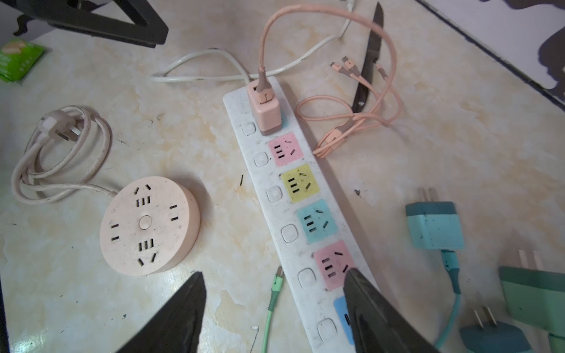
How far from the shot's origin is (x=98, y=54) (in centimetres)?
34.3

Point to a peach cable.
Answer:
[336, 135]

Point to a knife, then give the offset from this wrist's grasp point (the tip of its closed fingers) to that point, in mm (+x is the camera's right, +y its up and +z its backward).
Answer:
(371,58), offset (145, 207, -203)

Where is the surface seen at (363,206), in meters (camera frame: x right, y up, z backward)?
(0.106, -0.041, -0.238)

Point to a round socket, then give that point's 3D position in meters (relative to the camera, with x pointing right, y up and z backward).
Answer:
[149, 226], at (-0.137, -0.058, -0.216)

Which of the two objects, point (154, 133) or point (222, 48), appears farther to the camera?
point (222, 48)

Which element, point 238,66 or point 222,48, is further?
point 222,48

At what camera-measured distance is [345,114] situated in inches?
10.83

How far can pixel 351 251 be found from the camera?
196mm

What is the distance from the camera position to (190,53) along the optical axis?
317 mm

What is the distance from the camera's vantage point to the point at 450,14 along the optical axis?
340mm

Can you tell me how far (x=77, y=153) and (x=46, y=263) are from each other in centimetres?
13.7

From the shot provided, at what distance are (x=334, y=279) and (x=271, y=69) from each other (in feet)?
0.923

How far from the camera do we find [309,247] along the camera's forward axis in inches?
7.85

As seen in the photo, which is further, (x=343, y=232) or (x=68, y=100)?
(x=68, y=100)

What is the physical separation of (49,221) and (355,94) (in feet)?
1.446

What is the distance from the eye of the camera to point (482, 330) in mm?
186

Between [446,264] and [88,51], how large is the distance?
1.965ft

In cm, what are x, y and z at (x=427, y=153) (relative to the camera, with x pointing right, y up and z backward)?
(19.7, 2.0, -25.5)

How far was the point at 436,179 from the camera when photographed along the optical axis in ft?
0.799
